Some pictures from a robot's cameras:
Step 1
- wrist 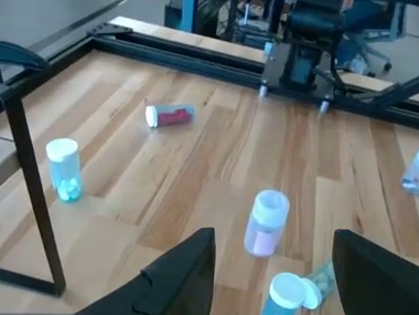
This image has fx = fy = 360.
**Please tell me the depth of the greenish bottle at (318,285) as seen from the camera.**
32.1cm

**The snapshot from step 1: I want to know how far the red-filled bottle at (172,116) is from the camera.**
49.0cm

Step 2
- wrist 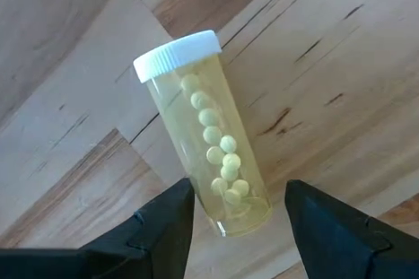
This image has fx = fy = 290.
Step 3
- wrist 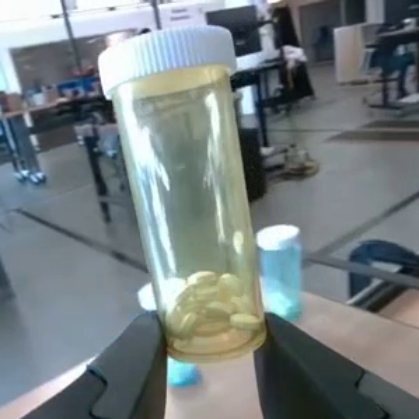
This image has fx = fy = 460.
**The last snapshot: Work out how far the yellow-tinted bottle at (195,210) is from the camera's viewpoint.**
9.4cm

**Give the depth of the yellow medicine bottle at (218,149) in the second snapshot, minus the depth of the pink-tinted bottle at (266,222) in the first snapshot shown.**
-22.8cm

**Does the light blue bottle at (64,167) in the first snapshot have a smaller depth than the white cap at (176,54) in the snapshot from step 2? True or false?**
false

